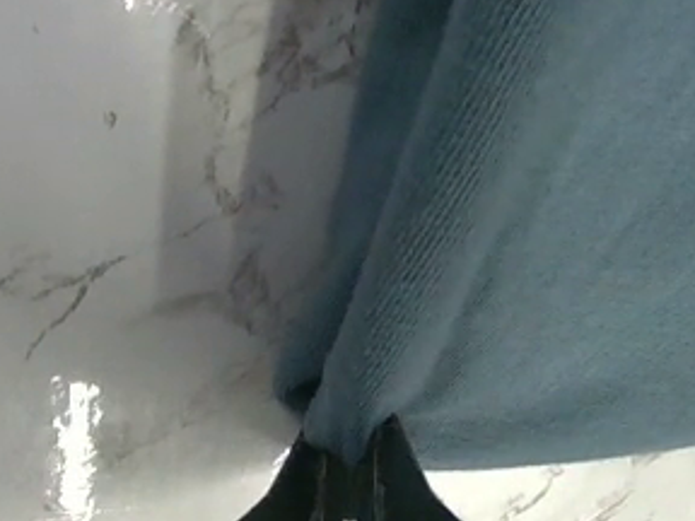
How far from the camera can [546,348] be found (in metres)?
0.15

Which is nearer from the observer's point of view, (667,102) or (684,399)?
(667,102)

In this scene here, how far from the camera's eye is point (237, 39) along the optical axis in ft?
0.33

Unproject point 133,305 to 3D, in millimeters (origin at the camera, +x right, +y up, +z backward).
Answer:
(-26, -6, -116)

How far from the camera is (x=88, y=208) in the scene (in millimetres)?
104

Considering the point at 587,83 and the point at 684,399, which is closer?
the point at 587,83

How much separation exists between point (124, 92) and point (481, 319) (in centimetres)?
6.7

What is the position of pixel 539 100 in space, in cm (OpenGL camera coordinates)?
(2.4, 2.0, -11.9)

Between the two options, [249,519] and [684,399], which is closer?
[249,519]

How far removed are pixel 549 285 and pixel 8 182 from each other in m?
0.08

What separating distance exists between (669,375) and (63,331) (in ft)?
0.39

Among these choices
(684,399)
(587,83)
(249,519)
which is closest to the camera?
(249,519)

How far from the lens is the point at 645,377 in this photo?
0.18 metres

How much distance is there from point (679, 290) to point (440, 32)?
75 millimetres

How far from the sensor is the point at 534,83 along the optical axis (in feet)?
0.38

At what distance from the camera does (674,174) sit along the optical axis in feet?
0.48

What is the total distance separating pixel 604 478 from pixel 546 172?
4.20 inches

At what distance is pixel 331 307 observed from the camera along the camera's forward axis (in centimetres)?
13.3

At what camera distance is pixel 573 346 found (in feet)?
0.52

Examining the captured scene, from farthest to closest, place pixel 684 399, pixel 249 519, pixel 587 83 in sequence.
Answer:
pixel 684 399
pixel 587 83
pixel 249 519

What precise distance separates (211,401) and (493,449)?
0.06 metres

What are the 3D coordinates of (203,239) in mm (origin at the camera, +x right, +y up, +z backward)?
(-17, 2, -115)

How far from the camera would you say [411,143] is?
120 mm
